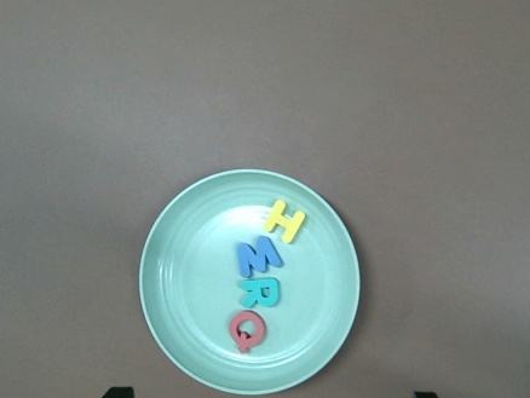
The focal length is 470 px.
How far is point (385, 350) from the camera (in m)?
0.425
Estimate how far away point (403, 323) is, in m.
0.423
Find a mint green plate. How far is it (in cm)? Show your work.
Location: (191, 292)
Edges: (249, 169), (249, 393)
Size in pixels = 393 - 169 = 224 px
Real size ~ 20.0 cm
Depth = focal length * real size / size in pixels = 470 * 20.0 / 224 = 42.0 cm
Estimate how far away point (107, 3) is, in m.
0.457
